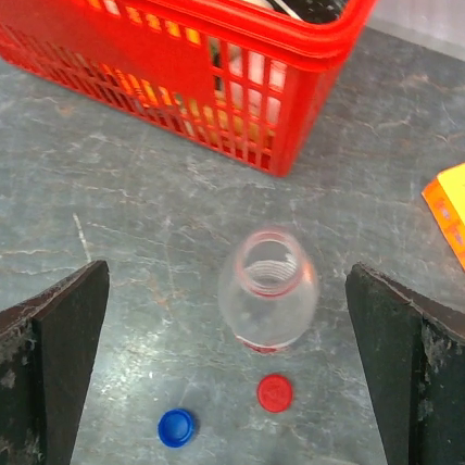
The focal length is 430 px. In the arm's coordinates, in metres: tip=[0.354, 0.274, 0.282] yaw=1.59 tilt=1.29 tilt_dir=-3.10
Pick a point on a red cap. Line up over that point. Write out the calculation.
Red cap: pixel (274, 393)
Spot straight below the gripper: (240, 324)
Error right in the image: about 0.022 m
Error up in the image: about -0.034 m
Image right, in the arm's axes = (cos(yaw), sin(yaw)) = (cos(1.59), sin(1.59)) = (-0.019, 1.000)
Image up, in the arm's axes = (-sin(yaw), cos(yaw)) = (-1.000, -0.019)
Move = error right * image right + error up * image up = 0.022 * (-0.019, 1.000) + (-0.034) * (-1.000, -0.019) = (0.034, 0.023) m
New position = tip + move = (0.354, 0.274) + (0.034, 0.023) = (0.388, 0.297) m
Distance to move = sqrt(0.034^2 + 0.023^2) = 0.041 m
Already lined up (within 0.02 m)? 0.041 >= 0.02, so no
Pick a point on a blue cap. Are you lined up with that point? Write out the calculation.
Blue cap: pixel (175, 427)
Spot straight below the gripper: (240, 324)
Error right in the image: about -0.064 m
Error up in the image: about -0.061 m
Image right, in the arm's axes = (cos(yaw), sin(yaw)) = (cos(1.59), sin(1.59)) = (-0.019, 1.000)
Image up, in the arm's axes = (-sin(yaw), cos(yaw)) = (-1.000, -0.019)
Move = error right * image right + error up * image up = -0.064 * (-0.019, 1.000) + (-0.061) * (-1.000, -0.019) = (0.062, -0.063) m
New position = tip + move = (0.354, 0.274) + (0.062, -0.063) = (0.416, 0.211) m
Distance to move = sqrt(0.062^2 + (-0.063)^2) = 0.088 m
Lined up (within 0.02 m)? 0.088 >= 0.02, so no
